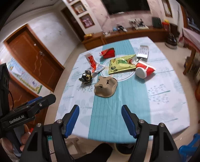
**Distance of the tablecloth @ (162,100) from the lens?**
0.7 ft

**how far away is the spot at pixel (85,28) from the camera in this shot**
5.1 ft

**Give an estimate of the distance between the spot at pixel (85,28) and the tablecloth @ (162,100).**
6.9 ft

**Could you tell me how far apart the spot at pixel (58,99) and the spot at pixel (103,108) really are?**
5.2 ft

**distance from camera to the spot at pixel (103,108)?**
1.0 ft

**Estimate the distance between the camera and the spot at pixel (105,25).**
4.9 ft

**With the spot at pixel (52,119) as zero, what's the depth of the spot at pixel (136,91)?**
-3.2 ft

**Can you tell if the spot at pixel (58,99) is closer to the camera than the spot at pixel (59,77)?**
yes

